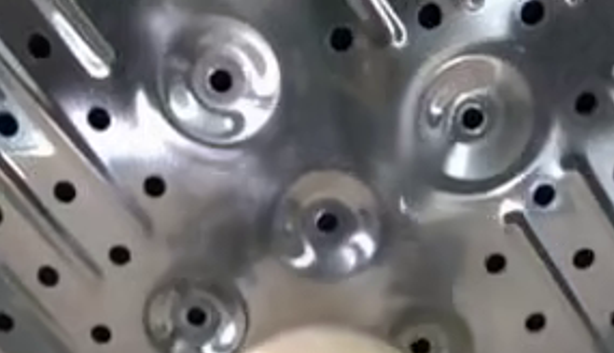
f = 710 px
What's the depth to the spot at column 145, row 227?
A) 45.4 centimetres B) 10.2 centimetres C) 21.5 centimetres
C

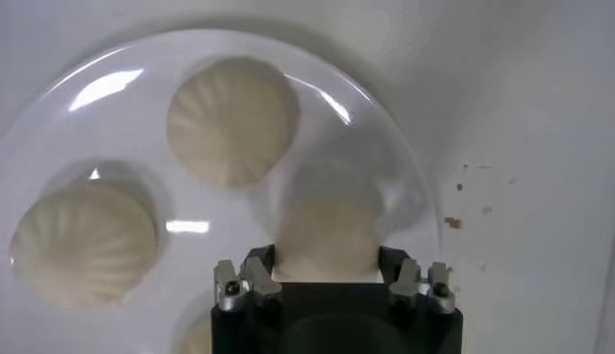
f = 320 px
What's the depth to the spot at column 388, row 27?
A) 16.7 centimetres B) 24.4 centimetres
B

